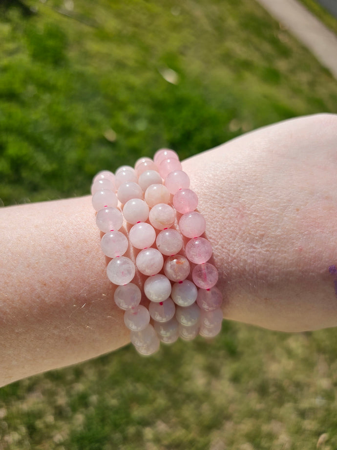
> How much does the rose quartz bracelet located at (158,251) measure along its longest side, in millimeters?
roughly 64 millimeters
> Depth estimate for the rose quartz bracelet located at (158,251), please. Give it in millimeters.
roughly 189 millimeters
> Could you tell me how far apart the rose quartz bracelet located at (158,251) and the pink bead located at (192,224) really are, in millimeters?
roughly 15 millimeters
